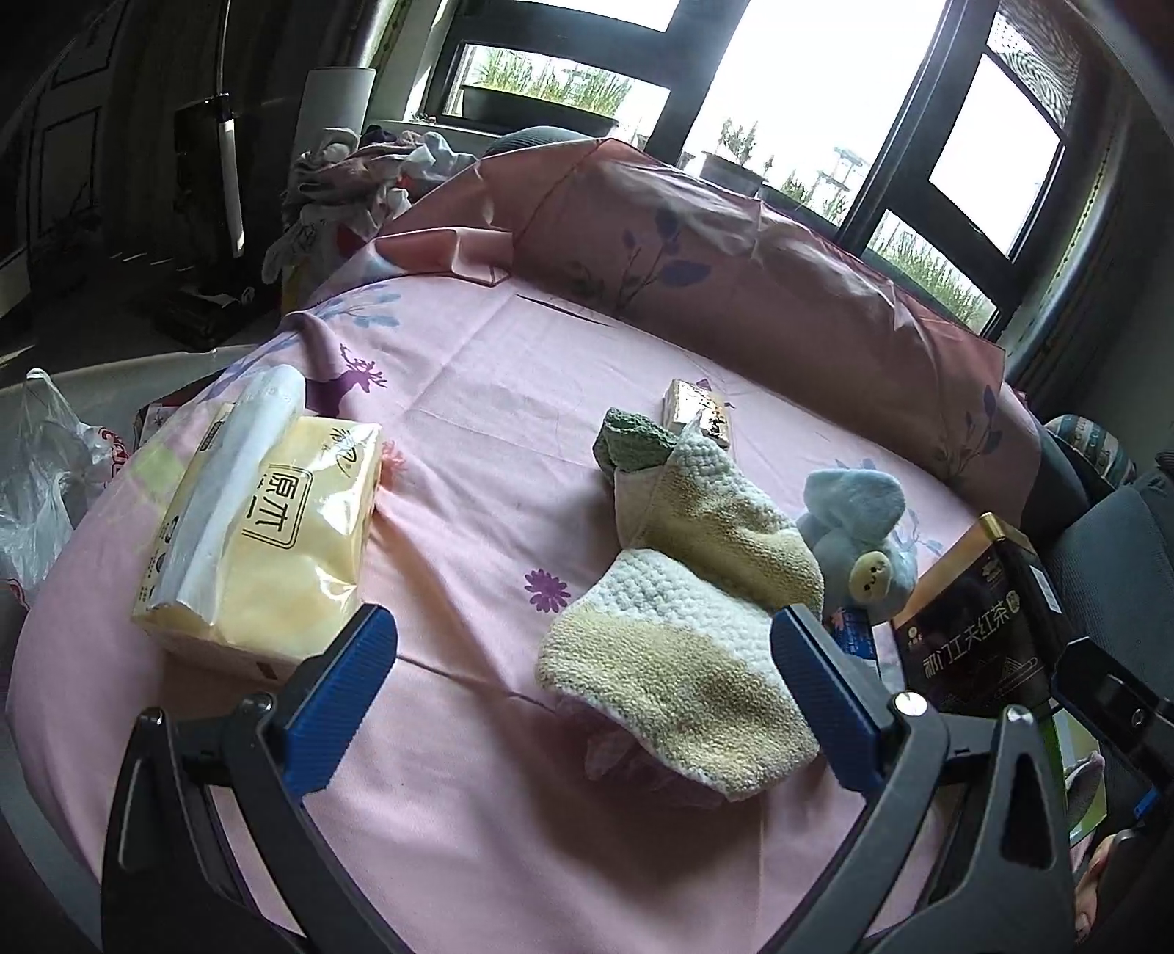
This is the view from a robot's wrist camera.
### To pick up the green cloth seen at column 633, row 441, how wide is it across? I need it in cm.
4.2 cm

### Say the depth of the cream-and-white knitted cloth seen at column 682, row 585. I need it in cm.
20.3 cm

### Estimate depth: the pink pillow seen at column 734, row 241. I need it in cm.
49.2 cm

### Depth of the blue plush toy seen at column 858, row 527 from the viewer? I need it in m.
0.231 m

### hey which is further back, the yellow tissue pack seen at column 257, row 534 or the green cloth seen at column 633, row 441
the green cloth

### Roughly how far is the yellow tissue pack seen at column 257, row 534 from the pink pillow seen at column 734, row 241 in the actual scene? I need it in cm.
57.3 cm

